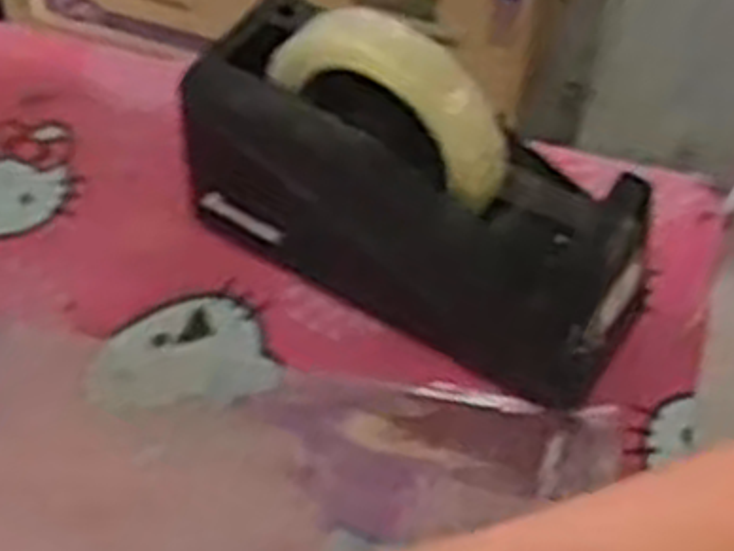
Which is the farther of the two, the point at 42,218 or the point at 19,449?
the point at 42,218

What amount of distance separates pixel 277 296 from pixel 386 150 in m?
0.096

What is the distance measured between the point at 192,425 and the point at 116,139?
0.542ft

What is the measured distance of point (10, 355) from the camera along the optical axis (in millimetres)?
633

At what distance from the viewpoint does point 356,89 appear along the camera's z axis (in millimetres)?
581

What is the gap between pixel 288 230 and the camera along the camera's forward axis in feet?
2.081

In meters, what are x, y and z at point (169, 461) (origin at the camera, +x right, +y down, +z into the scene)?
(-0.082, 0.077, 0.611)

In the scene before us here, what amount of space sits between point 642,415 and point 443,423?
0.278 ft

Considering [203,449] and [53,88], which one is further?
[53,88]

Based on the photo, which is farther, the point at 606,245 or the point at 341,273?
the point at 341,273

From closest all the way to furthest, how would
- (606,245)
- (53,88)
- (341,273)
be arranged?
(606,245) → (341,273) → (53,88)

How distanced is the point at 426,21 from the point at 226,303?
101.7cm

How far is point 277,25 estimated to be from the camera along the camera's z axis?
63.2 cm

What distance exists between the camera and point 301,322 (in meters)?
0.641

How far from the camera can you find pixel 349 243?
61.4 centimetres

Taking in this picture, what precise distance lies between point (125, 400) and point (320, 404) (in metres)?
0.083

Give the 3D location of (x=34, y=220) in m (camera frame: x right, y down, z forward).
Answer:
(-0.154, -0.026, 0.678)

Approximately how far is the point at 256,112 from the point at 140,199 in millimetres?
114

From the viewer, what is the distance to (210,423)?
0.618 meters

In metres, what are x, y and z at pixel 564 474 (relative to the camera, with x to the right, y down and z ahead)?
(0.083, 0.083, 0.607)

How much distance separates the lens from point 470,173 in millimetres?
579

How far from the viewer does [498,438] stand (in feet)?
2.004

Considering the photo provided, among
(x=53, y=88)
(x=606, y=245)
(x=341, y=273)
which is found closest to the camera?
(x=606, y=245)
